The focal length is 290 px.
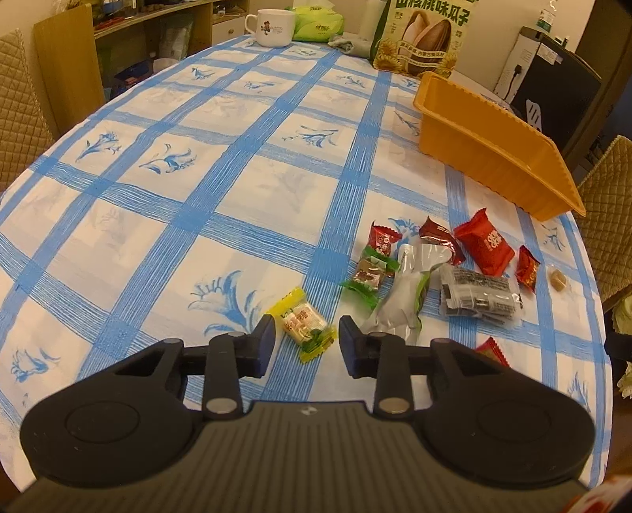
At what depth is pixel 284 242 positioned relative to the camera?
229 millimetres

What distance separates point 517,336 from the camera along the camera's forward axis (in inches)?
8.22

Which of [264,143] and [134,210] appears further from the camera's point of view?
[264,143]

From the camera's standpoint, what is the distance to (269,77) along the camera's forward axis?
1.359 feet

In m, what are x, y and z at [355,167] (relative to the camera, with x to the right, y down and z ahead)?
(0.050, -0.087, 0.301)

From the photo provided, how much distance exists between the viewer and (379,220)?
0.259 metres

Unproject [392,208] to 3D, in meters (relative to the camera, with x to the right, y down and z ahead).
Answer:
(0.080, -0.039, 0.272)

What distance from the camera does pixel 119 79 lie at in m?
0.839

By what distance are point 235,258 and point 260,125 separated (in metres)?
0.187

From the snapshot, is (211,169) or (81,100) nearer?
(211,169)

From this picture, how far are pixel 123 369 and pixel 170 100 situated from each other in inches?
15.30

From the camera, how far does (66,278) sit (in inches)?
6.90

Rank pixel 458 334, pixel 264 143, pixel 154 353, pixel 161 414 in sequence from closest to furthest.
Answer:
1. pixel 161 414
2. pixel 154 353
3. pixel 458 334
4. pixel 264 143

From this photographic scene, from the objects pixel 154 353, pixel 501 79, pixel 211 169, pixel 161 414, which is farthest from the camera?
pixel 501 79

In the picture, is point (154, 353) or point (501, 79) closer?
point (154, 353)

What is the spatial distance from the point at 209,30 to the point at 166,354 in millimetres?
1321

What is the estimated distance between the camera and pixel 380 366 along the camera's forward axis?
0.078 metres

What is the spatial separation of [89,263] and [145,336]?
83 millimetres

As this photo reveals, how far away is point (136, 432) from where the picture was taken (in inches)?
1.76

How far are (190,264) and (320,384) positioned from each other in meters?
0.124

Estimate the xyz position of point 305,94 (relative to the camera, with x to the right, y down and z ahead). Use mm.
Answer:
(-4, -226, 390)

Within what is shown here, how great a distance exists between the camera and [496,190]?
0.326 metres

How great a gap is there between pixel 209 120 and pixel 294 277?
232 millimetres
